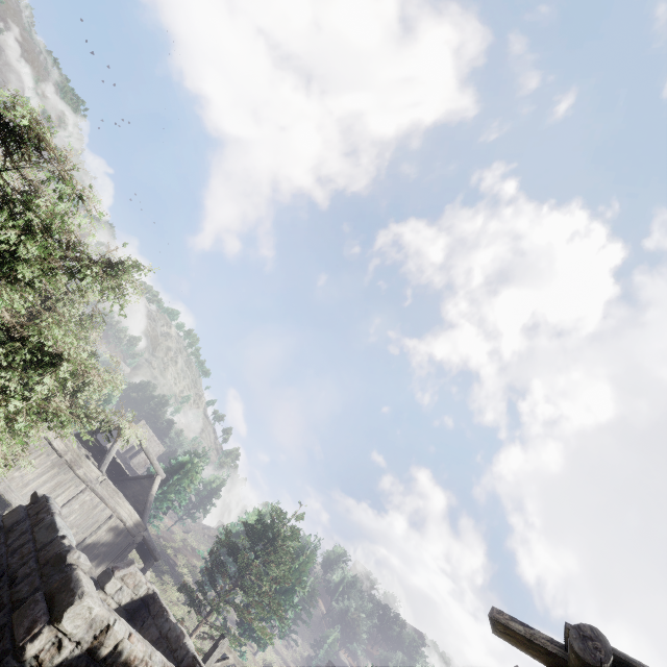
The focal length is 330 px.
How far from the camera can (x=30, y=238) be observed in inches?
180

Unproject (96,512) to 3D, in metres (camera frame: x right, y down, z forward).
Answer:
(-13.47, 10.16, 18.95)

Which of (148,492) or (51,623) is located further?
(148,492)

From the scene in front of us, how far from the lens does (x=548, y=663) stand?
3570 mm

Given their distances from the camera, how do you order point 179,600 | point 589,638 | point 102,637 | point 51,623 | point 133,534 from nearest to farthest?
point 589,638
point 51,623
point 102,637
point 133,534
point 179,600

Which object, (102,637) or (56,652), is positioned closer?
(56,652)

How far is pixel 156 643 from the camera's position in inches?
368

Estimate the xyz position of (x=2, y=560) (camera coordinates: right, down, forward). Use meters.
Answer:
(-6.02, 4.12, 6.07)

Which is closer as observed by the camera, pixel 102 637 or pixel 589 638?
pixel 589 638

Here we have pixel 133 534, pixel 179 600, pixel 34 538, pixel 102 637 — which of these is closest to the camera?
pixel 102 637

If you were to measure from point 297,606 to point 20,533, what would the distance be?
28961 millimetres

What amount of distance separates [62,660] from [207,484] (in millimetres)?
61396

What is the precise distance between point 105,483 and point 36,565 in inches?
654

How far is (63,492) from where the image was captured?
58.6ft

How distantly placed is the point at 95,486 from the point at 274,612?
12754mm

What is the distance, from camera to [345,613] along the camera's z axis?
74312mm

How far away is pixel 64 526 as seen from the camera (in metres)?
6.51

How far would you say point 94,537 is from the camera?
18781 mm

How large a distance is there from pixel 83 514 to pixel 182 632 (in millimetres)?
13369

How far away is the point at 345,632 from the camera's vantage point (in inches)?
2756

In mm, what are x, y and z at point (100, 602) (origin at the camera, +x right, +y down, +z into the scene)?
(-3514, 4064, 5031)

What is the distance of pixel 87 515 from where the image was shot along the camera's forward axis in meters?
18.6

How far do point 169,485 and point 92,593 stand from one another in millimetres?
31349
